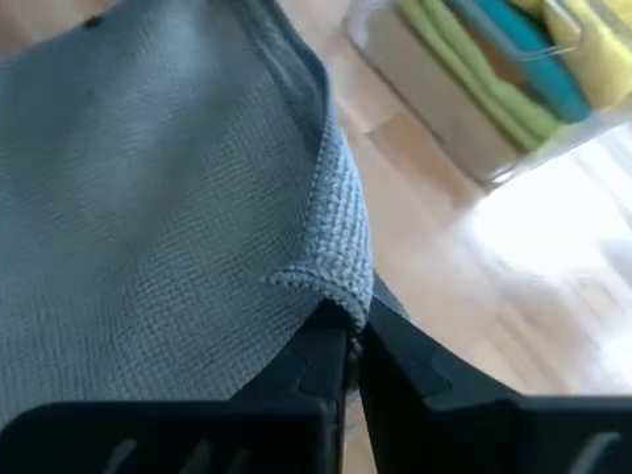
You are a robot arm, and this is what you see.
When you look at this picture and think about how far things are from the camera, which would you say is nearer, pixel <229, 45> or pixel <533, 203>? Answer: Pixel <229, 45>.
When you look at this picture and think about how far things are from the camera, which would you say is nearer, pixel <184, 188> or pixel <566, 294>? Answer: Pixel <184, 188>.
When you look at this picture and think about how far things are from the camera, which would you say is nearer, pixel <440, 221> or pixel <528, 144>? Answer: Pixel <440, 221>.
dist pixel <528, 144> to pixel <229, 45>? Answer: Roughly 19.5 cm.
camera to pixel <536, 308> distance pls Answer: Roughly 23.7 cm.
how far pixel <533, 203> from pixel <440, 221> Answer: Roughly 7.9 cm.
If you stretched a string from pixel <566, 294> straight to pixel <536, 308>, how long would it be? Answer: Roughly 2.9 cm.
